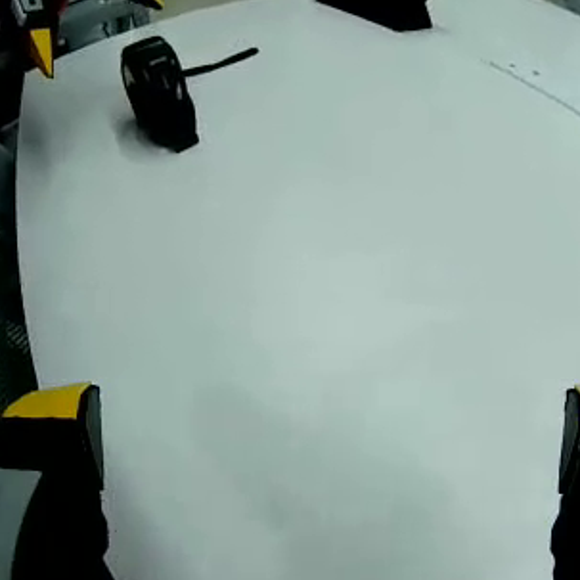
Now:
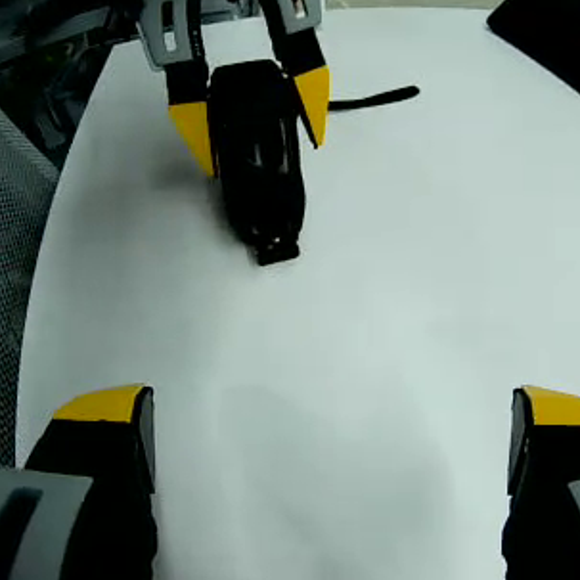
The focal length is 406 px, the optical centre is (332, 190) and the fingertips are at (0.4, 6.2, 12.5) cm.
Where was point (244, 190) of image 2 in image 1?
[155, 112]
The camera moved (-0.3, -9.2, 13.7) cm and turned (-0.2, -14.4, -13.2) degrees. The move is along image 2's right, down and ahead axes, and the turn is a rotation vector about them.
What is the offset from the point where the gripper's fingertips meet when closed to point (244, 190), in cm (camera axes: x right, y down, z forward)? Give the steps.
Match in image 1: (155, 112)
Lens distortion: too large to triangulate
Estimated depth ≈ 21.0 cm
Right of the camera = (x - centre x) · depth / focal length = (244 - 332) · 21.0 / 406 = -4.6 cm
Down from the camera = (y - centre y) · depth / focal length = (190 - 190) · 21.0 / 406 = 0.0 cm
From the fingertips = (right, down, depth) - fingertips = (-4.6, 0.0, 21.0) - (0.4, 6.2, 12.5) = (-5.0, -6.2, 8.5) cm
Would the fingertips close on that exact spot? no
